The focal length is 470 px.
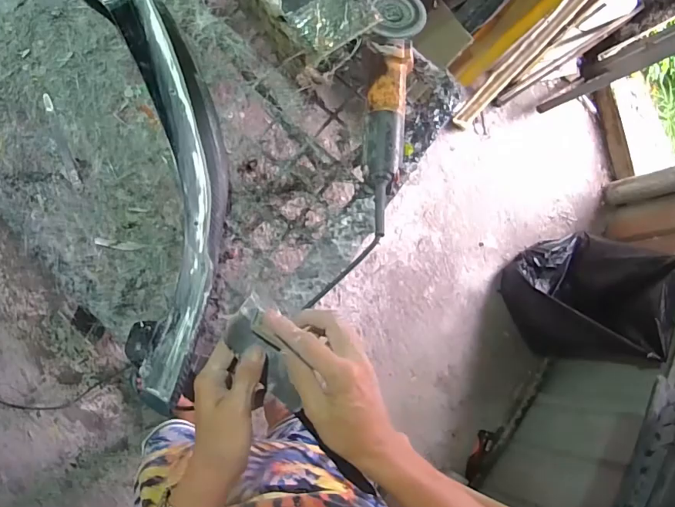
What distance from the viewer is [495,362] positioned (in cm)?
174.7

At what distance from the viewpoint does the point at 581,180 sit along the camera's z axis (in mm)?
2081

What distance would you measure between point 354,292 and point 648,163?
6.332ft

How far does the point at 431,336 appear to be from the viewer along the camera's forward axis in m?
1.655

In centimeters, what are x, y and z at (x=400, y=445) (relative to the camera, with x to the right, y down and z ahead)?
(5.8, 16.9, 39.2)

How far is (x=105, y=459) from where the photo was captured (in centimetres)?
119.8

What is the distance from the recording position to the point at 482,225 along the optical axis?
183.1 cm

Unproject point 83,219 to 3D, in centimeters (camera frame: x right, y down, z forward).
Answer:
(-30.6, -3.7, 51.1)

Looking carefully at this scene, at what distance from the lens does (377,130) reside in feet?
1.955

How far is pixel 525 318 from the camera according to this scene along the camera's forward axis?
5.931ft

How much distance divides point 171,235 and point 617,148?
92.36 inches

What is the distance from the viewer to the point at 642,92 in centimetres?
230.0

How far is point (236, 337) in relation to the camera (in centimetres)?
39.2

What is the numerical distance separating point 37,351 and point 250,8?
113.0 cm

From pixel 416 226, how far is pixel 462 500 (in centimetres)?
135.5

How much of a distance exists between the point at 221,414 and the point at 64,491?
1.222 meters

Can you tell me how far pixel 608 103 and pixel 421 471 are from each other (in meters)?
2.465

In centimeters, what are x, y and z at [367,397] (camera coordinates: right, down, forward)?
(2.6, 11.9, 37.7)
